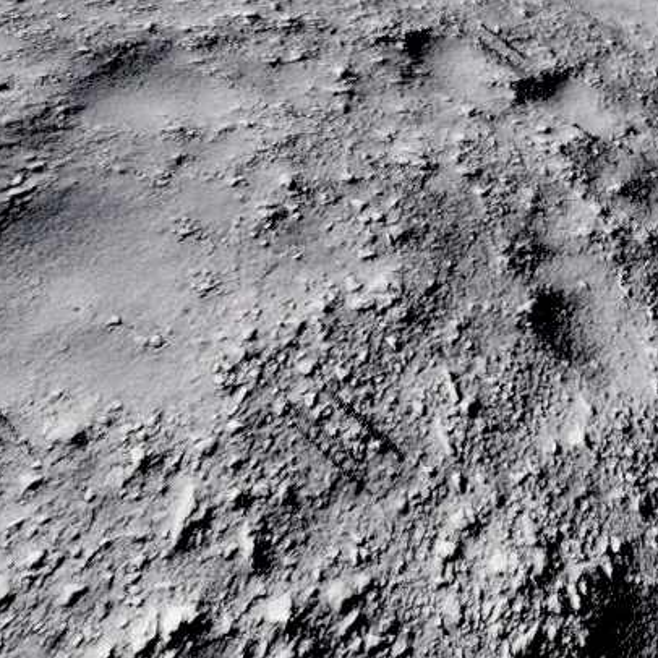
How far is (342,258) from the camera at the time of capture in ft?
8.34

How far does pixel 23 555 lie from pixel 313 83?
3.07m

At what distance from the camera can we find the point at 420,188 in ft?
9.54

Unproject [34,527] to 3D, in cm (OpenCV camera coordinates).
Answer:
(-91, 61, 178)

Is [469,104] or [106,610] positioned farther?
[469,104]

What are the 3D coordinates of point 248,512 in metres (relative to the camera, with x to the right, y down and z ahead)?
(-0.26, 0.61, 1.83)

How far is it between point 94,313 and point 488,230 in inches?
76.9

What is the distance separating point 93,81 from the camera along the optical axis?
3282 millimetres

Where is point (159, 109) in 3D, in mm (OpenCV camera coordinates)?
(-1005, -1332, 3164)

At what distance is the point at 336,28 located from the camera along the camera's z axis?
4030 mm

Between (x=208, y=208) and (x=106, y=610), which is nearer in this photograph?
(x=106, y=610)

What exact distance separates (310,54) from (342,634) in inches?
143

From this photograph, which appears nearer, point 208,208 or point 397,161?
point 208,208

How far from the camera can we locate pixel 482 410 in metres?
2.09

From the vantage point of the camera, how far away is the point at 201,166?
2.88m

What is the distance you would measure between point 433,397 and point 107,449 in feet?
3.99

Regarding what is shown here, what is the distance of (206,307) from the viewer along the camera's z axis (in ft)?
7.61

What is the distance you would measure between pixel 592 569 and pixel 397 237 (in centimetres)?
168

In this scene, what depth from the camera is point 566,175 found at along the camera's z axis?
3.09m

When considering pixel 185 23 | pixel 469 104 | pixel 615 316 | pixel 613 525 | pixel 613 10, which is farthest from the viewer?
pixel 613 10

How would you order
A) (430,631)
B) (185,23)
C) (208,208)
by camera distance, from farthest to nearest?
(185,23), (208,208), (430,631)

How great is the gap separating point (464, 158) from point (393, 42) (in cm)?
152

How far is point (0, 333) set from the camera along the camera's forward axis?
7.18 ft
